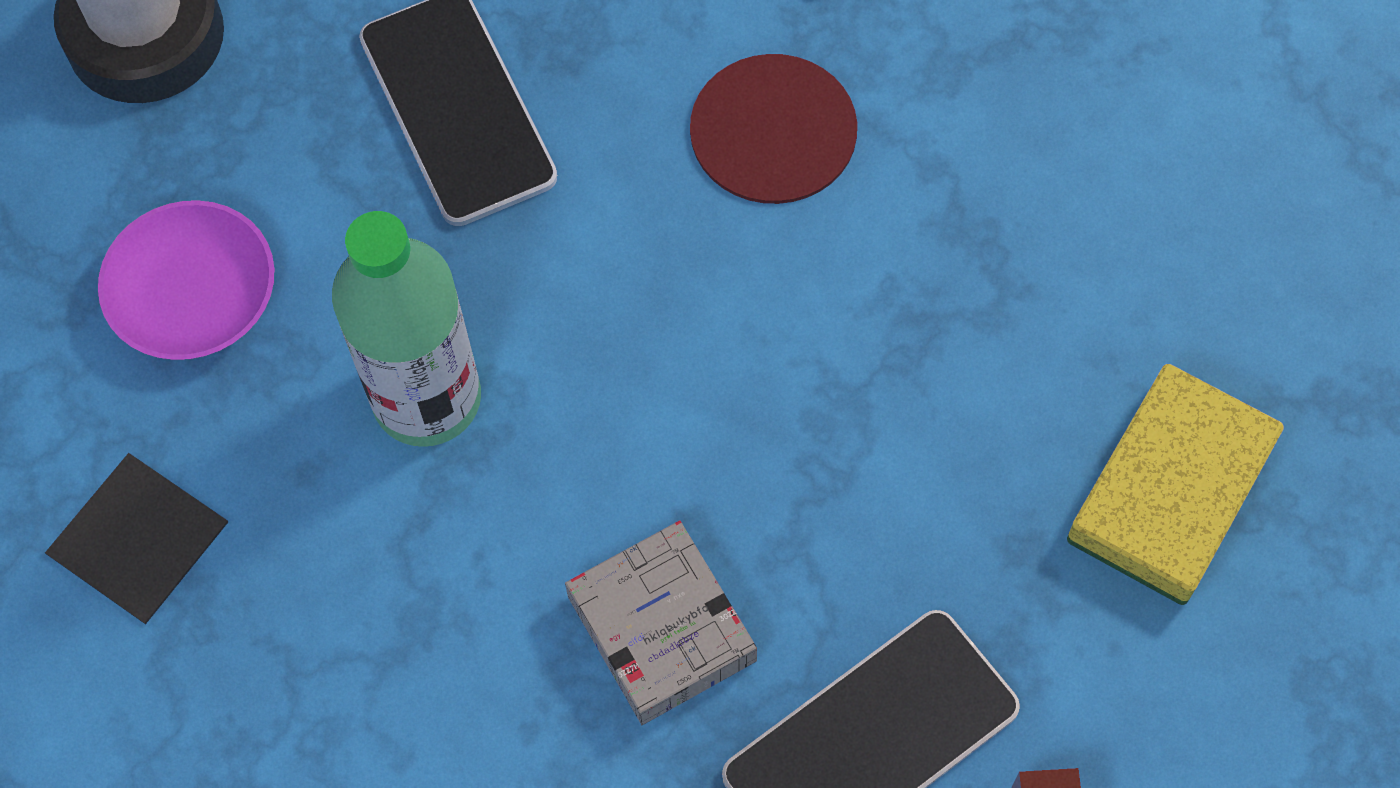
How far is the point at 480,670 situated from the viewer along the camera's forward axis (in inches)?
48.20

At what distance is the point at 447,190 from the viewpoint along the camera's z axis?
1.33 m

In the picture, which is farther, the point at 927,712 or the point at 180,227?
the point at 180,227

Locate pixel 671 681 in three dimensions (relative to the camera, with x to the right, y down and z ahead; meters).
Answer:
(-0.015, 0.150, 1.192)

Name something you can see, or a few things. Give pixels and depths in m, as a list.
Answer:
- phone (886, 718): 1.203 m
- bowl (186, 280): 1.312 m

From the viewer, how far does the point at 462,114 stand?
1.35 meters

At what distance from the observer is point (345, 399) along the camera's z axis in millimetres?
1286

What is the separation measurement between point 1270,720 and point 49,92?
0.79m

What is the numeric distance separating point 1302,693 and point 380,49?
0.65m

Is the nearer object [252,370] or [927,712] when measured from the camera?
[927,712]

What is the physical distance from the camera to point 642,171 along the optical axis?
1340 millimetres

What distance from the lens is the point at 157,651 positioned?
1.23 meters

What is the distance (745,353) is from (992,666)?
0.23m

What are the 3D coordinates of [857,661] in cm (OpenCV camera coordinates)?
(8.4, 14.3, 122.4)

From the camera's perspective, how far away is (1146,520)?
4.013 ft

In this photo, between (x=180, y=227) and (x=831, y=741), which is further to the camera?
(x=180, y=227)

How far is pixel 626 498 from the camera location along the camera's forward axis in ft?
4.14
